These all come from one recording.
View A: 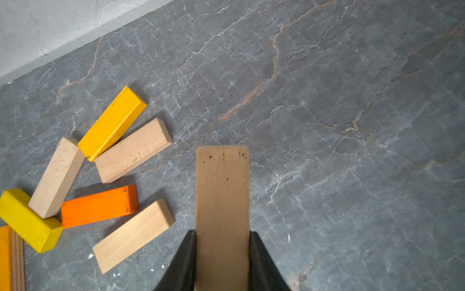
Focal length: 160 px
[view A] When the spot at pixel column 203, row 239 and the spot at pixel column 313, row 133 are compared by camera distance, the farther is the spot at pixel column 313, row 133.
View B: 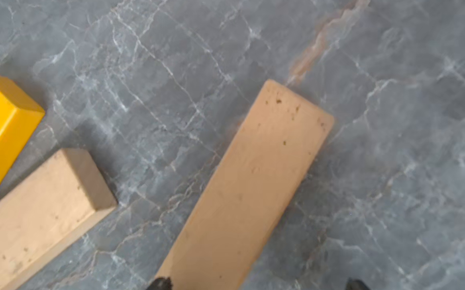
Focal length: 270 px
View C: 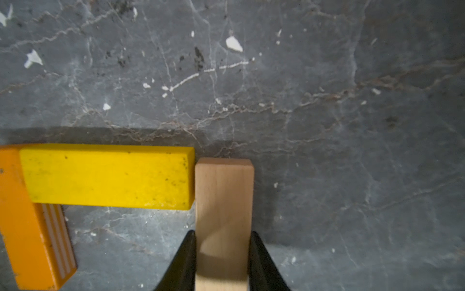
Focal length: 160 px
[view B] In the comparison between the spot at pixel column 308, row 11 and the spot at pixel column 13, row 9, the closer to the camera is the spot at pixel column 308, row 11.
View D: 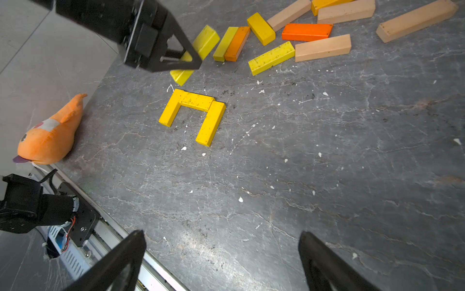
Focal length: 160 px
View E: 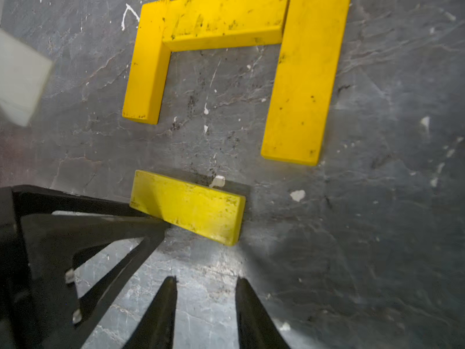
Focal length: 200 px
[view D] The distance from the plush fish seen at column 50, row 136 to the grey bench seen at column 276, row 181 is 588 millimetres.
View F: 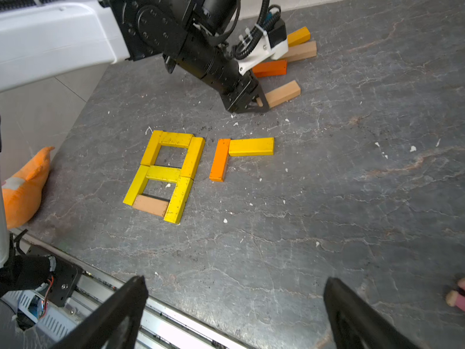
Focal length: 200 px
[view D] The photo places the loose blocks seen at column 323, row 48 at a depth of 301 millimetres.
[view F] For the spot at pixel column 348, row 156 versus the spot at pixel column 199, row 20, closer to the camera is the spot at pixel column 199, row 20.
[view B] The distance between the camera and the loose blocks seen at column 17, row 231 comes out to 123 millimetres.
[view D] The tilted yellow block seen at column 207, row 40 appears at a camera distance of 236 millimetres.
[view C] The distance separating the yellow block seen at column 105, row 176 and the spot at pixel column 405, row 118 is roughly 157 millimetres.
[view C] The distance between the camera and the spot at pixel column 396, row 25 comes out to 75 millimetres.
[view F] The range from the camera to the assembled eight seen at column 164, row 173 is 433 millimetres.
